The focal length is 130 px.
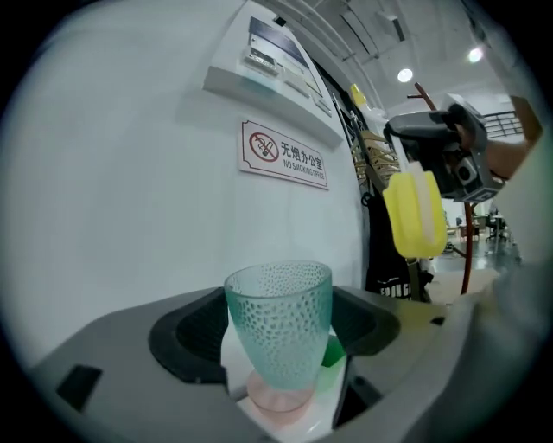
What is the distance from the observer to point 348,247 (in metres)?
0.357

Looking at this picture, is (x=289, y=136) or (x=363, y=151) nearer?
(x=289, y=136)

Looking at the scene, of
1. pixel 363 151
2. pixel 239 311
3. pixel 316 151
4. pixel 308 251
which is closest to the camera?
pixel 239 311

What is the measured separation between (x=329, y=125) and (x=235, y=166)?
0.324 metres

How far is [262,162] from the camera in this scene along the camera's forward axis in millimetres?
218

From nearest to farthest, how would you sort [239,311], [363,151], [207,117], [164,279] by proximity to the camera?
[239,311]
[164,279]
[207,117]
[363,151]

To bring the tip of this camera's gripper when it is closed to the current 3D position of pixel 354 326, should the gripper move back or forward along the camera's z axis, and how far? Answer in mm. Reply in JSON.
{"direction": "back", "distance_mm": 57}

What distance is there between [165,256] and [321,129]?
0.455 meters

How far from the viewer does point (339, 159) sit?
16.16 inches

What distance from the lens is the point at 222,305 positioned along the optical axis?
0.070 metres

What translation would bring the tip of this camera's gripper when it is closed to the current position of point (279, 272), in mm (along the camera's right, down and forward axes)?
(-7, -11, -8)

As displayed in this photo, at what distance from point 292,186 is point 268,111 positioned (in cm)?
18.9

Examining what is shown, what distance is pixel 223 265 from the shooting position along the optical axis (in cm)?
15.9

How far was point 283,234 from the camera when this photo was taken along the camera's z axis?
227 mm

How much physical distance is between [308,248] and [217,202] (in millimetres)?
193

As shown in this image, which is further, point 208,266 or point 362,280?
point 362,280

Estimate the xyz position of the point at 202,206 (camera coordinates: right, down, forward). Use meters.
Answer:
(-0.097, -0.019, 0.152)

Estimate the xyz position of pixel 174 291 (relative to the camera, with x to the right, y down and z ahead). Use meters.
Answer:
(-0.121, 0.081, 0.116)

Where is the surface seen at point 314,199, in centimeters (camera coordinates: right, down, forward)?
(8.7, -5.2, 29.8)

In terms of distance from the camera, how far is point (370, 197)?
0.377m

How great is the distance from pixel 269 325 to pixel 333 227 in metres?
0.311

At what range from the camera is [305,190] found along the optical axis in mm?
281

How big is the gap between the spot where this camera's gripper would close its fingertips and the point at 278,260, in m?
0.103

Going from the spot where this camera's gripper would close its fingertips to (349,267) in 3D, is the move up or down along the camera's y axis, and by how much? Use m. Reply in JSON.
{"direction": "down", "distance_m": 0.085}

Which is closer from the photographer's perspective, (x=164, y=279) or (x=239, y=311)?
(x=239, y=311)

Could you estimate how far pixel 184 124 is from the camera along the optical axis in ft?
0.459

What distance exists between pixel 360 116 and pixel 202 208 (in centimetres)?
521.8
